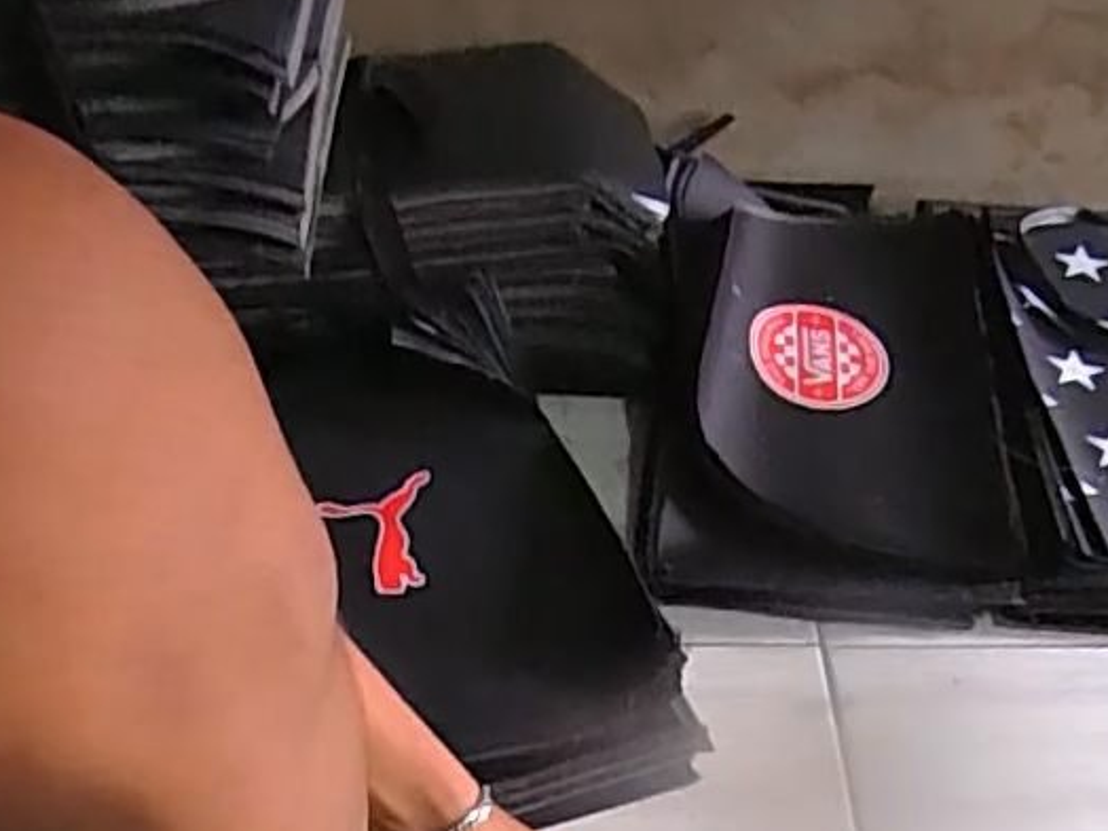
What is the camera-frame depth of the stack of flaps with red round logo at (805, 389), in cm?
79.3
